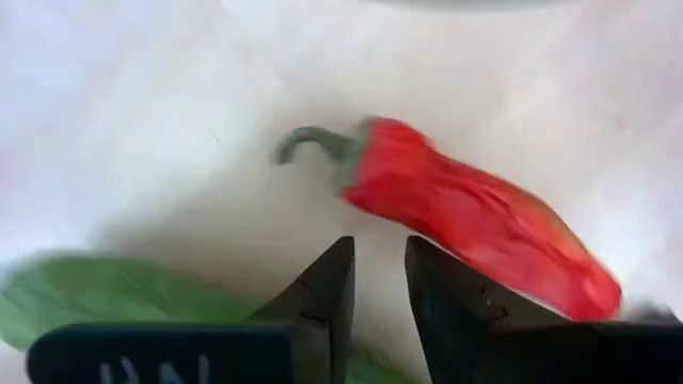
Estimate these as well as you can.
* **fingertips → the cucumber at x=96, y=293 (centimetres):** 9.1
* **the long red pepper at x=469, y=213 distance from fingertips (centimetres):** 4.2
